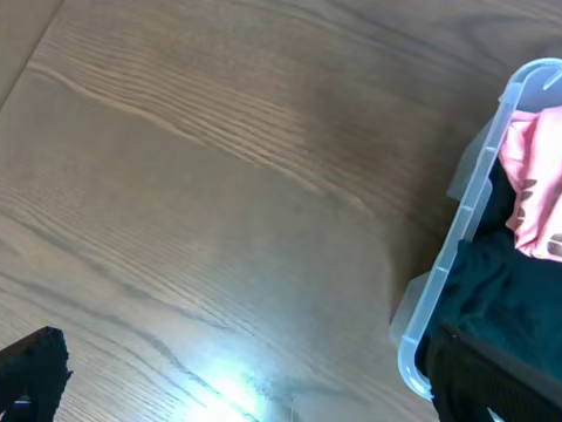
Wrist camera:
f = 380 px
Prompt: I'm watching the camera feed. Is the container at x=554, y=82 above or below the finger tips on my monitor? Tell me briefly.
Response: In the image, the container at x=554, y=82 is above the finger tips.

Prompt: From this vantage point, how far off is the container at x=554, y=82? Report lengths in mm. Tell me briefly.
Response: It's about 311 mm away.

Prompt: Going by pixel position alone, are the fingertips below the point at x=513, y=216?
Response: Yes.

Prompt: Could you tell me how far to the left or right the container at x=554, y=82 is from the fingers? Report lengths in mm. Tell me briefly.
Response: Roughly 262 mm to the right.

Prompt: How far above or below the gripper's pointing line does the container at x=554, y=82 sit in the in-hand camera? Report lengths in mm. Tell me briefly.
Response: It's 31 mm up.

